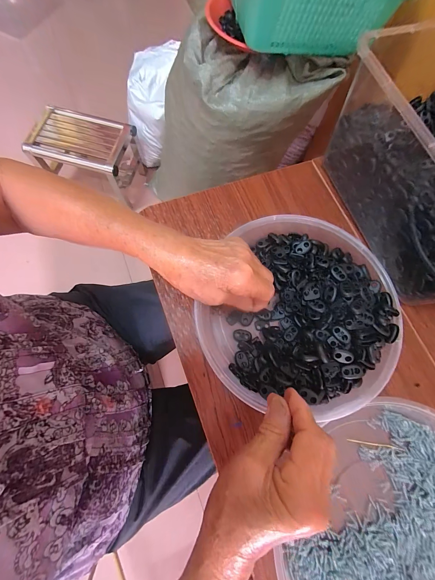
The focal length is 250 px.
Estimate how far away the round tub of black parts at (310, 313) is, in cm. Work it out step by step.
Edges: (318, 219), (320, 425)
Real size ≈ 23.8 cm
Apparent size = sqrt((320 - 318)^2 + (425 - 219)^2) = 206 px
Depth = focal length * real size / apparent size = 250 * 23.8 / 206 = 28.9 cm
